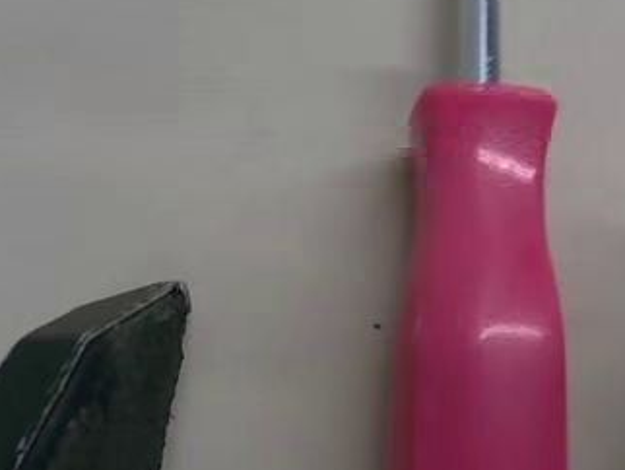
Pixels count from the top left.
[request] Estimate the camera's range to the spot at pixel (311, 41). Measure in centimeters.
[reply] 11 centimeters
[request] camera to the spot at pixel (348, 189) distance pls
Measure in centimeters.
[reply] 10 centimeters
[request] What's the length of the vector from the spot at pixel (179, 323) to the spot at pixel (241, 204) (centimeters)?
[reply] 2 centimeters
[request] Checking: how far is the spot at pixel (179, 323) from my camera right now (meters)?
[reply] 0.10 meters
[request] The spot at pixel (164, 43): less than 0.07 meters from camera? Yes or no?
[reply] No
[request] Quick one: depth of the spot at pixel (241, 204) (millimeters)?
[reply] 104 millimeters
